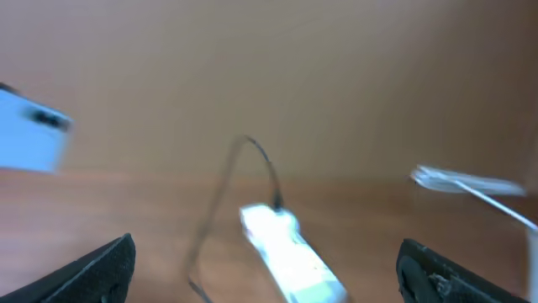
Question: Give me the side offset to the phone, measured from the fingertips.
a. 24.1 cm right
b. 24.1 cm left
Answer: b

Question: Give me the side offset to the socket, measured from the fingertips.
a. 2.6 cm left
b. 2.6 cm right
Answer: b

Question: find the forward offset of the phone from the fingertips along the tool axis
a. 28.2 cm
b. 18.1 cm
Answer: b

Question: Along the approach vector, what's the offset from the TCP to the socket?
a. 20.8 cm
b. 11.3 cm
c. 38.2 cm
d. 70.1 cm
Answer: a

